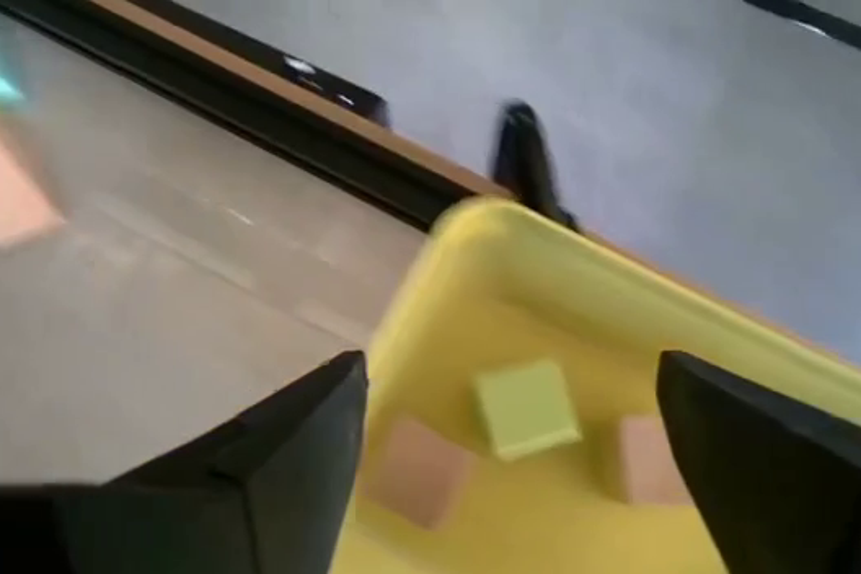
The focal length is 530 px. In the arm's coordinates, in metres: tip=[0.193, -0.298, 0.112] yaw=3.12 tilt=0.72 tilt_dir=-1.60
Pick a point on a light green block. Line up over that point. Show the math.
Light green block: pixel (522, 393)
Going straight down, the gripper lands at: (488, 427)
Error right in the picture ≈ 0.013 m
Error up in the picture ≈ 0.012 m
Picture right, in the arm's axes = (cos(yaw), sin(yaw)) = (cos(3.12), sin(3.12)) = (-1.000, 0.022)
Picture up, in the arm's axes = (-sin(yaw), cos(yaw)) = (-0.022, -1.000)
Move = error right × picture right + error up × picture up = 0.013 × (-1.000, 0.022) + 0.012 × (-0.022, -1.000) = (-0.013, -0.012) m
Target = tip + move = (0.193, -0.298) + (-0.013, -0.012) = (0.180, -0.310) m
Distance to move = √((-0.013)² + (-0.012)²) = 0.018 m
Lined up before the move (within 0.02 m)? 0.018 < 0.02, so yes
